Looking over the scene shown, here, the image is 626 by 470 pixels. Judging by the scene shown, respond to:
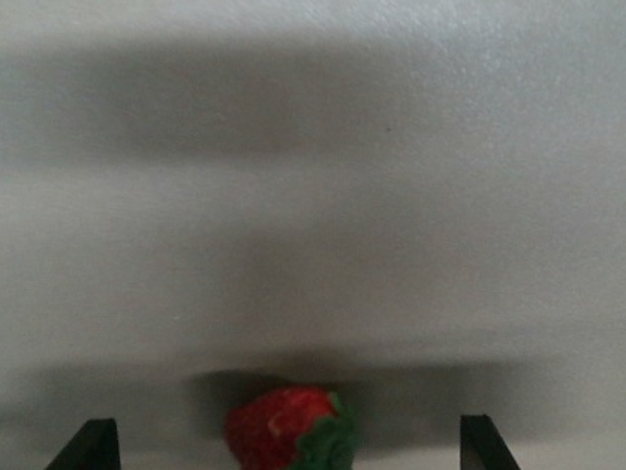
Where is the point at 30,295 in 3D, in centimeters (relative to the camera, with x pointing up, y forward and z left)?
(-1.6, 15.5, 7.5)

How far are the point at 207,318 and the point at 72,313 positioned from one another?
0.118 ft

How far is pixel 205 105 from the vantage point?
0.460ft

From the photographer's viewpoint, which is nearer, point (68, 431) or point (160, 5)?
point (160, 5)

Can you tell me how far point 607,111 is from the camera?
0.452ft

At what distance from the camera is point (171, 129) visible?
142 mm

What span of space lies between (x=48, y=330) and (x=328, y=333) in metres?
0.075

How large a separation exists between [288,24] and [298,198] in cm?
4.2

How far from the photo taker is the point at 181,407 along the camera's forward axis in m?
0.165

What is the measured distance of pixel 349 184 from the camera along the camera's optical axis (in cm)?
14.5

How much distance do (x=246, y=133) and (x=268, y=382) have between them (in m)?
0.069

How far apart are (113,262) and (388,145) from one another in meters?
0.077

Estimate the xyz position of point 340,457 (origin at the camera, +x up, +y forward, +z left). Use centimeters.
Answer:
(-5.7, 15.1, -0.7)

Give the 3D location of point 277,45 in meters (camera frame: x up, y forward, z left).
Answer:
(0.045, 0.136, 0.008)

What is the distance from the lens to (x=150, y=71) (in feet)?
0.454

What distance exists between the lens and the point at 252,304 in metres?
0.156

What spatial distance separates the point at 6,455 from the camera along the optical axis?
17.1 centimetres

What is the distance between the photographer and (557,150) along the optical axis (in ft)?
0.461

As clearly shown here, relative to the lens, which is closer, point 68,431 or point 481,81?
point 481,81

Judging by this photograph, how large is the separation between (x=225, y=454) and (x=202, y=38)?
115 millimetres

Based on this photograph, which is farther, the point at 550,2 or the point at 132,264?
the point at 132,264
